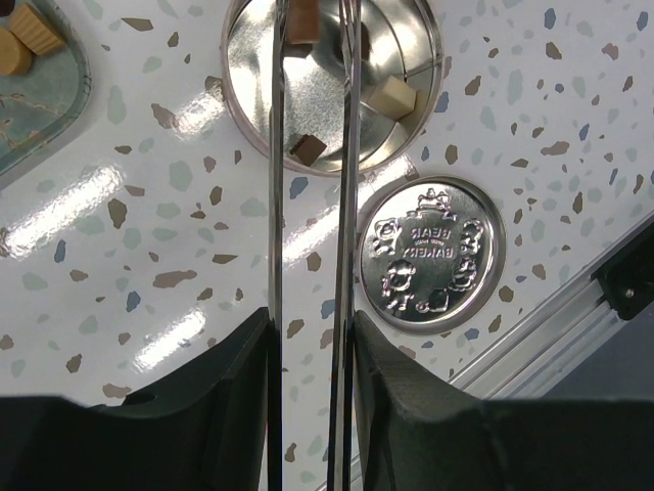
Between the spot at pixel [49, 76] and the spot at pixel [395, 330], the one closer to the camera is the spot at pixel [49, 76].
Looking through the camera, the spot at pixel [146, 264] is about 11.3 inches away.
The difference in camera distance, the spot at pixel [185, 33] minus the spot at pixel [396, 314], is -3.3 inches.
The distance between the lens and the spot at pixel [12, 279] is 10.5 inches.
